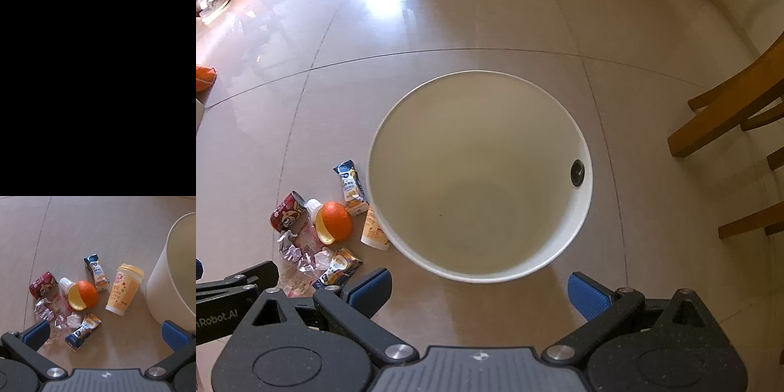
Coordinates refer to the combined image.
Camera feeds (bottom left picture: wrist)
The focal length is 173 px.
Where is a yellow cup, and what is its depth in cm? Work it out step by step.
Pixel: (124, 290)
Endpoints: (117, 314), (132, 265)
Size in the image = sqrt((132 - 117)**2 + (314 - 265)**2) = 51 px
Physical size ~ 14.0 cm
Depth = focal length * physical size / size in the image = 173 * 14.0 / 51 = 47.5 cm
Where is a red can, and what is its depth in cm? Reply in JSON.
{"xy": [43, 284], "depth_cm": 50.1}
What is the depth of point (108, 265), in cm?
55.0
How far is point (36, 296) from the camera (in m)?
0.504
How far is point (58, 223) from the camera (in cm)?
60.1
